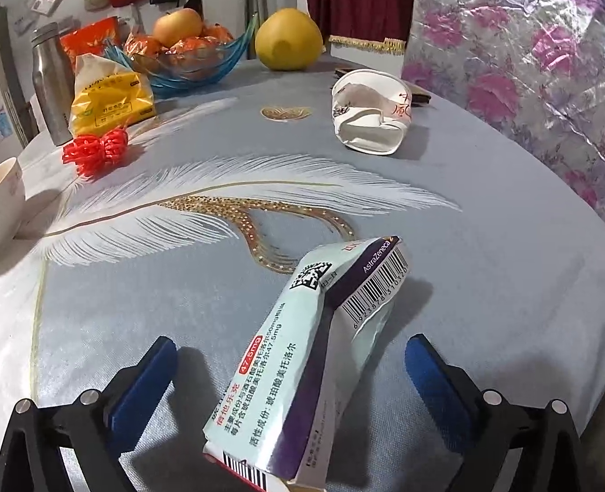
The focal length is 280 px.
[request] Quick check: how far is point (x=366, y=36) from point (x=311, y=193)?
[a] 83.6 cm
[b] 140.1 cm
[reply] [a] 83.6 cm
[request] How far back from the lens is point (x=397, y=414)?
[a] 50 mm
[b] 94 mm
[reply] [b] 94 mm
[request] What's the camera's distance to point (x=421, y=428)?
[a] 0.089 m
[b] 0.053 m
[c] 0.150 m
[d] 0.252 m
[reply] [a] 0.089 m
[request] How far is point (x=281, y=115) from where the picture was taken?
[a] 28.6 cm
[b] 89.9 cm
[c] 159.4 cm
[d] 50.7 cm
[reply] [a] 28.6 cm
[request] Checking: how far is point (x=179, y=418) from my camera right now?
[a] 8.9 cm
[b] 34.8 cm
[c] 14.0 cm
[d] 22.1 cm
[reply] [a] 8.9 cm
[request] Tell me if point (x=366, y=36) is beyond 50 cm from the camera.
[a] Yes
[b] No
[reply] [a] Yes
